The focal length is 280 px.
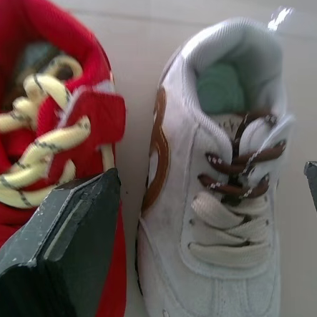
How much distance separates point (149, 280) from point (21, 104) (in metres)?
0.096

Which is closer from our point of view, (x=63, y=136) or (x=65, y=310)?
(x=65, y=310)

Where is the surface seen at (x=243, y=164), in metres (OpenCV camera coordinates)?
(0.037, 0.002, 0.119)

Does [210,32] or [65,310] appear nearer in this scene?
[65,310]

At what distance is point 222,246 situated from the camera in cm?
12.4

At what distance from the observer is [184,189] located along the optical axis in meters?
0.124

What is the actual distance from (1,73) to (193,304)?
0.130 metres

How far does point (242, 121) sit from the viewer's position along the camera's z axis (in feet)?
0.429

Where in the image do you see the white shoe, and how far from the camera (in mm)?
(218, 223), 121 mm

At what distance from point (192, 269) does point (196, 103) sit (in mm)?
75

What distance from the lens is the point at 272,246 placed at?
12.9cm

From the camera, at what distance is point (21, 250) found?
60 mm

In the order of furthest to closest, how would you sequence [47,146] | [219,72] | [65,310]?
[219,72], [47,146], [65,310]

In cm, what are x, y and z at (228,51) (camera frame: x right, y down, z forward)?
(3.3, -5.1, 13.1)

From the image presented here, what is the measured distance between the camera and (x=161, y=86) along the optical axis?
0.455ft

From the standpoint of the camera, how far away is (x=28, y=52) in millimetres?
121

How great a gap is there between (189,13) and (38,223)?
17.3cm

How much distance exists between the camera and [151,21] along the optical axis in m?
0.183
